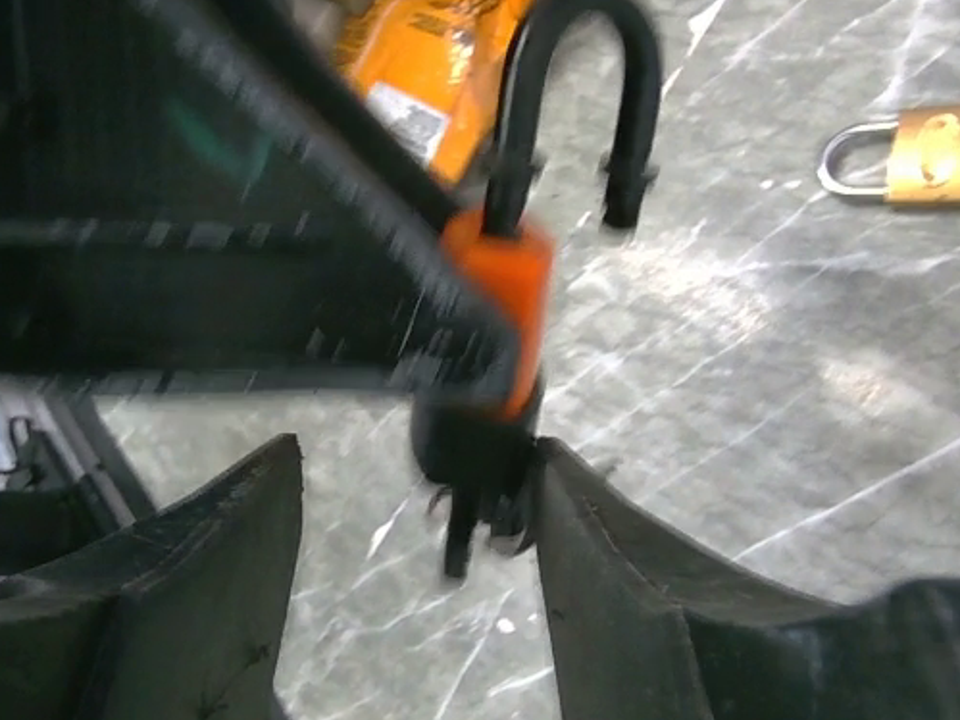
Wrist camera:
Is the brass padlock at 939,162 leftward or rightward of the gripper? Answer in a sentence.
The answer is right.

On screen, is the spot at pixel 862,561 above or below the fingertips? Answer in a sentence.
The spot at pixel 862,561 appears below the fingertips in the photo.

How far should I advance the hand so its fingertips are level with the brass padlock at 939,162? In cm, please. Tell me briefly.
About 14.9 centimetres along the axis.

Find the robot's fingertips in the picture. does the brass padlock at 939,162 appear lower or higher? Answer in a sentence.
The brass padlock at 939,162 is higher in the picture.

